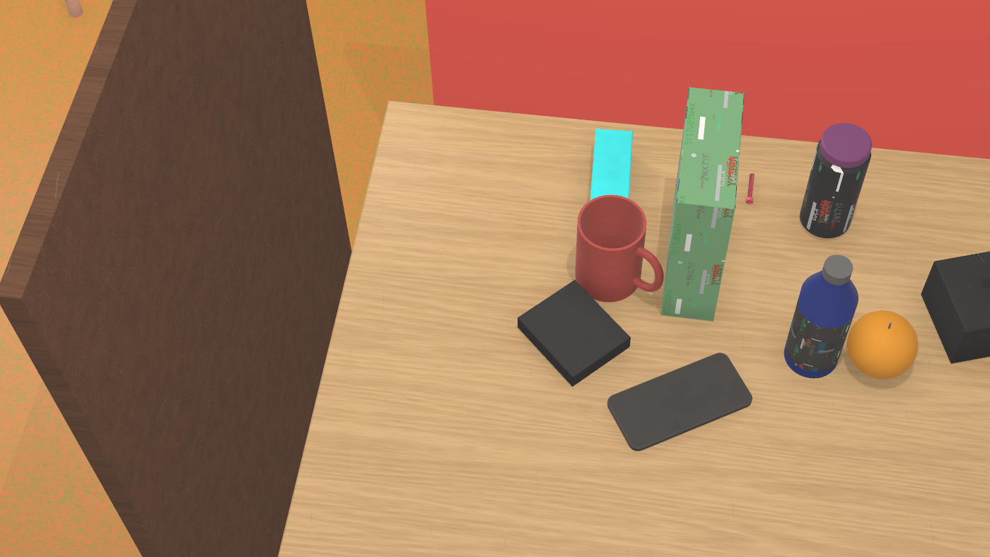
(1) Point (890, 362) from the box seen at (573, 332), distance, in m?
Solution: 0.35m
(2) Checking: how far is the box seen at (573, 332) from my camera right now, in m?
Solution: 1.66m
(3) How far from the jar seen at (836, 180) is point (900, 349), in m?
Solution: 0.21m
